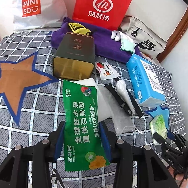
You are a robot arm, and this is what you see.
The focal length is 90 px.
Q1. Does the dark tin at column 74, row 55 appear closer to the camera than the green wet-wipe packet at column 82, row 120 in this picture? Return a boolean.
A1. false

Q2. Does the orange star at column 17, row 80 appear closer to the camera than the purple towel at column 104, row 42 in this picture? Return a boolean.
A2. true

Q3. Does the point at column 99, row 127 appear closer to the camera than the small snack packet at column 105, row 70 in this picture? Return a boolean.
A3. true

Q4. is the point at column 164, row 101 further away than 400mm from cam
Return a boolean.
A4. false

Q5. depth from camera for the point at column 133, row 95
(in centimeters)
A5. The depth is 25.3cm.

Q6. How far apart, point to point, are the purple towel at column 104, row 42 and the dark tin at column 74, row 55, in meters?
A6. I get 0.249m.

